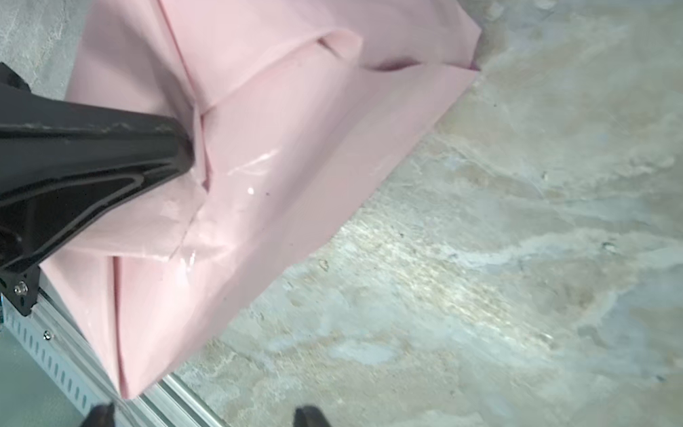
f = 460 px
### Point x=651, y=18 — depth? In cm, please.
Estimated at 19.1 centimetres.

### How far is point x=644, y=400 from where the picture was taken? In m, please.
Approximately 0.232 metres.

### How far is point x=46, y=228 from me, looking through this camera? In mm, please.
Looks like 122 millimetres.

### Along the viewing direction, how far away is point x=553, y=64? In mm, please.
Maybe 204 millimetres.

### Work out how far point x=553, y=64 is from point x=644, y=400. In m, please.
approx 0.131 metres

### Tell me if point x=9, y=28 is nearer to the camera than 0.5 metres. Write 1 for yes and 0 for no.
1

